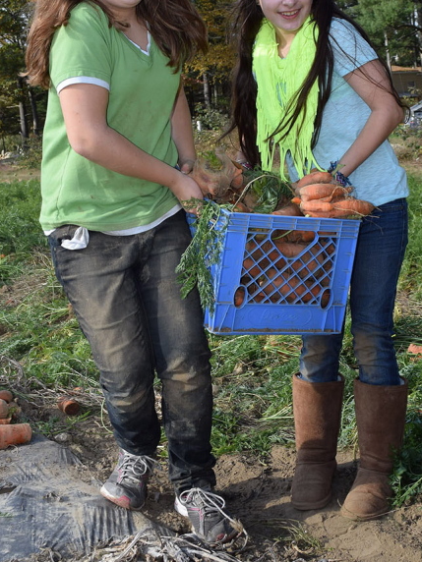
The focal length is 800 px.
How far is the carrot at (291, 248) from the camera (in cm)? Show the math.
Opposite edges: (273, 242), (309, 242)
Real span ≈ 11.2 cm
Span in pixels = 309 - 273 = 36 px
Depth = focal length × real span / span in pixels = 800 × 11.2 / 36 = 248.9 cm
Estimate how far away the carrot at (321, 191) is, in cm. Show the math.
Opposite edges: (298, 192), (351, 192)
Real span ≈ 17.0 cm
Span in pixels = 351 - 298 = 53 px
Depth = focal length × real span / span in pixels = 800 × 17.0 / 53 = 256.6 cm
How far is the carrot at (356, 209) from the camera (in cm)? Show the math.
Opposite edges: (334, 209), (374, 207)
Real span ≈ 12.9 cm
Span in pixels = √((374 - 334)² + (209 - 207)²) = 40 px
Depth = focal length × real span / span in pixels = 800 × 12.9 / 40 = 258.0 cm
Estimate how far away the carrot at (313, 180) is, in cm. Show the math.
Opposite edges: (295, 184), (333, 179)
Real span ≈ 12.8 cm
Span in pixels = √((333 - 295)² + (184 - 179)²) = 38 px
Depth = focal length × real span / span in pixels = 800 × 12.8 / 38 = 269.5 cm
